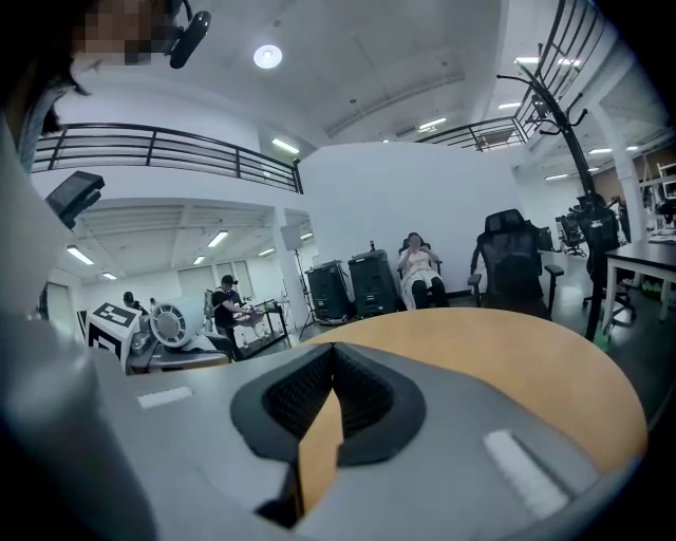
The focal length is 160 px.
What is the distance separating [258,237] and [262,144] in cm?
268.8

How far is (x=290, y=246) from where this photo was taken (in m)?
2.149

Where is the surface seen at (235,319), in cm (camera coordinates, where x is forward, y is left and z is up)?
(191.0, 137.7, -71.1)

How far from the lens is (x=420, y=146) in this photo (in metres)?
1.926

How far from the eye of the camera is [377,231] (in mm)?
2496

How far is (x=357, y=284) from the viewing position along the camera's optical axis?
7.158ft

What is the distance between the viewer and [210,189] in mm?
1651

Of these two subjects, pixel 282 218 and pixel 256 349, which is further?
pixel 282 218

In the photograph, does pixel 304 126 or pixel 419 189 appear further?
pixel 304 126

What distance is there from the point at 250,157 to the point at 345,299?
9.946ft

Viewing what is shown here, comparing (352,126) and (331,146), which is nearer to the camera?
(331,146)

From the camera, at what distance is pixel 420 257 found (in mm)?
1943

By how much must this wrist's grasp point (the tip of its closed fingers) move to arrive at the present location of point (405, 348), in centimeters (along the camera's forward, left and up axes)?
(32.2, -21.5, -19.0)

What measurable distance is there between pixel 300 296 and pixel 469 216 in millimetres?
2830

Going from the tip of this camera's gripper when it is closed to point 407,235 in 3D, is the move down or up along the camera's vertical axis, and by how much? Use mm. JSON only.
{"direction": "up", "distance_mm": 547}

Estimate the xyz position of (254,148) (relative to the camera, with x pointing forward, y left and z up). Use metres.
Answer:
(2.476, 1.594, 2.318)

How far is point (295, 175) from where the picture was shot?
3126 millimetres

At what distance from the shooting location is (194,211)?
2.001 metres

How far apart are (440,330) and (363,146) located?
2.984m

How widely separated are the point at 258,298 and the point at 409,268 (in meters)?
5.165

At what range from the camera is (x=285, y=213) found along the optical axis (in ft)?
9.560

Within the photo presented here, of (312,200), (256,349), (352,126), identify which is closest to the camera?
(256,349)

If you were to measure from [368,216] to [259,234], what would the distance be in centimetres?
292.4

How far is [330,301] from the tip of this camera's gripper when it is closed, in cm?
231.2

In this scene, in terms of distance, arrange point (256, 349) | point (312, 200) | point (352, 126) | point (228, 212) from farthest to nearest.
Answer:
point (352, 126)
point (312, 200)
point (228, 212)
point (256, 349)

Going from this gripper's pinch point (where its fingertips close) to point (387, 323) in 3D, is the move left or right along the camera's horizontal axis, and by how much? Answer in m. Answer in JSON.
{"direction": "right", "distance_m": 0.220}

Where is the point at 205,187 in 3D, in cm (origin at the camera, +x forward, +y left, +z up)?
(159.2, 168.7, 103.5)
